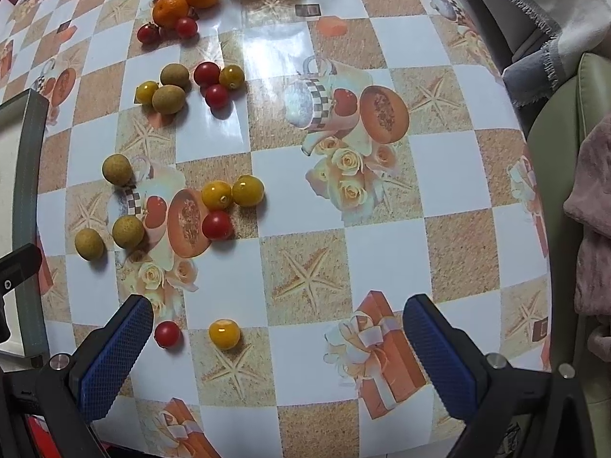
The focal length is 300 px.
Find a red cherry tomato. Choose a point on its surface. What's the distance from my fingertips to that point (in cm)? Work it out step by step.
Where the fingertips would meet: at (279, 294), depth ~ 12.9 cm
Red cherry tomato: at (218, 228), depth ~ 20.2 cm
Forward = object depth - fingertip depth = 20.2 - 12.9 = 7.3 cm
Right of the fingertips ~ -4.2 cm
Down from the fingertips ~ -2.6 cm
Distance = sqrt(forward**2 + right**2 + down**2) = sqrt(7.3**2 + (-4.2)**2 + (-2.6)**2) = 8.8 cm
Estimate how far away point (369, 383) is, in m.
0.188
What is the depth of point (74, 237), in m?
0.229
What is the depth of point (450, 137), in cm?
20.7
